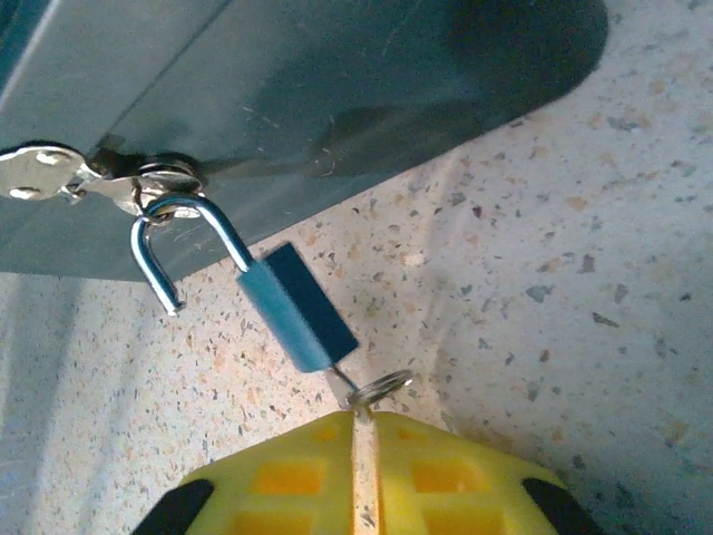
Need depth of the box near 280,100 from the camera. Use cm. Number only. 7
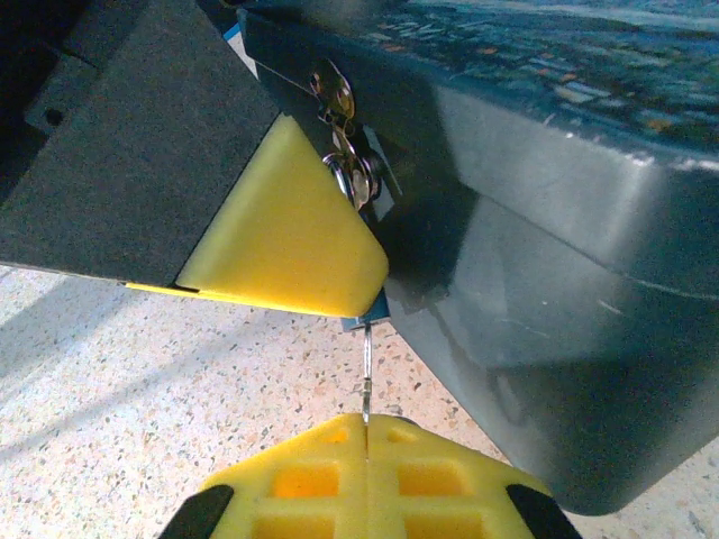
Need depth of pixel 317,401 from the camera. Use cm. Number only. 18
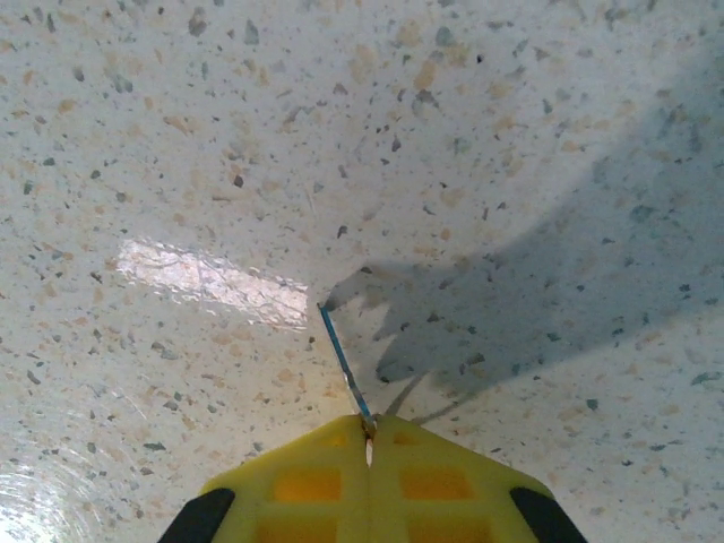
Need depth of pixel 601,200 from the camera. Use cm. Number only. 8
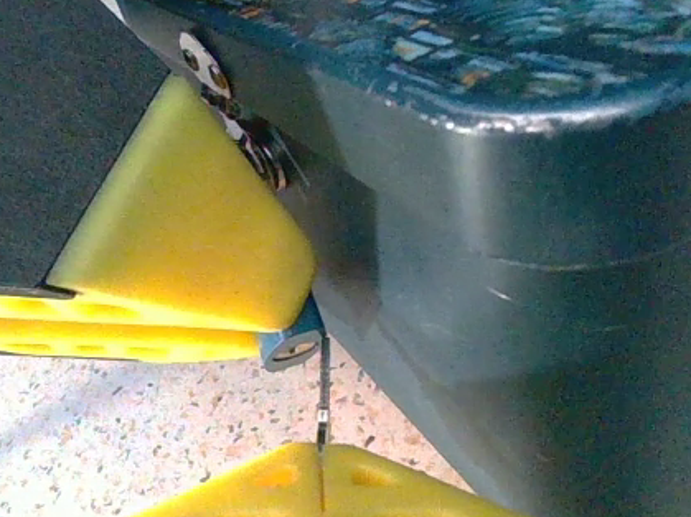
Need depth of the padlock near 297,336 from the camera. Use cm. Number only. 11
